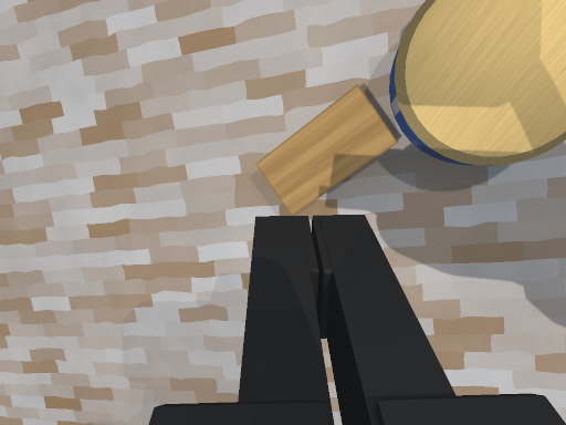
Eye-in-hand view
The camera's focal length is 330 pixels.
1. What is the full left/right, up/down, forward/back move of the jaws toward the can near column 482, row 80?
7.9 cm to the right, 4.0 cm up, 6.3 cm forward
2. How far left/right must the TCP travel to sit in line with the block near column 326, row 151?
1.7 cm to the right
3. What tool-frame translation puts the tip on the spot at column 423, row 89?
5.6 cm to the right, 3.6 cm up, 6.8 cm forward
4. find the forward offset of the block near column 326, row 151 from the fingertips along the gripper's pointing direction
8.4 cm
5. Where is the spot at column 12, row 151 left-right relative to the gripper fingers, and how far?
20.3 cm to the left
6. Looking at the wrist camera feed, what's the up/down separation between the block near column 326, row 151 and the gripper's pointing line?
0.3 cm up
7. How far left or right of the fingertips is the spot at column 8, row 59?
19.6 cm to the left
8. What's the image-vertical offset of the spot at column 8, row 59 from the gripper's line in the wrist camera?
4.2 cm up
